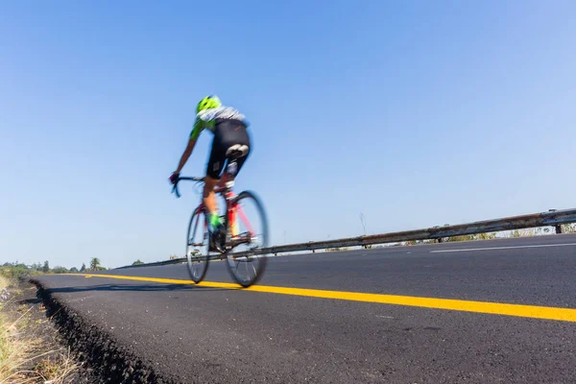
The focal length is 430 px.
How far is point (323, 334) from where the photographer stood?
247 cm

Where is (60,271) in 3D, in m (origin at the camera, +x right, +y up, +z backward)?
(-11.81, -4.10, -22.39)

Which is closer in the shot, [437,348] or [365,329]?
[437,348]

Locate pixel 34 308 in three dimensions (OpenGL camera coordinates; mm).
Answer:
(-3211, -1475, -5465)

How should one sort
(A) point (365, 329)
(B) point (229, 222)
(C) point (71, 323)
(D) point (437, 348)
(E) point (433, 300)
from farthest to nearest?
(B) point (229, 222) → (C) point (71, 323) → (E) point (433, 300) → (A) point (365, 329) → (D) point (437, 348)

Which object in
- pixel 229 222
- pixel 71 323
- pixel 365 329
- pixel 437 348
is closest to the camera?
pixel 437 348

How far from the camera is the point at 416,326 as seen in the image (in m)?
2.42

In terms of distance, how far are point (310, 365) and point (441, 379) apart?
58 cm

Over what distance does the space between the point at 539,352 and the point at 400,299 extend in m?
1.47

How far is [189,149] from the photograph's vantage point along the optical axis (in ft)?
16.3

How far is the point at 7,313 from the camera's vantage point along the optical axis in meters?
5.27

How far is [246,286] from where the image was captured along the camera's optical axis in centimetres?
496

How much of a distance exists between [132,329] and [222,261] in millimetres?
9816

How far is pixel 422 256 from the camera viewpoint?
6801 mm

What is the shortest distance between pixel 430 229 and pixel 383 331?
11353mm

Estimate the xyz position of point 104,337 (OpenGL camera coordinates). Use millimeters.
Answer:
(-1266, -1001, -2975)

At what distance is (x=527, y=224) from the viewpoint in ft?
36.9

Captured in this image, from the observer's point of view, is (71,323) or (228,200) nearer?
(71,323)

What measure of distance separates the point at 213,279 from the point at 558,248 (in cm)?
487

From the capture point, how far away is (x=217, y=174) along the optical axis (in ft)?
15.9

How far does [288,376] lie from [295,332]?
2.40ft

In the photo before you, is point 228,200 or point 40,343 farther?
point 228,200

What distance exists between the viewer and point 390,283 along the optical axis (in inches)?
163
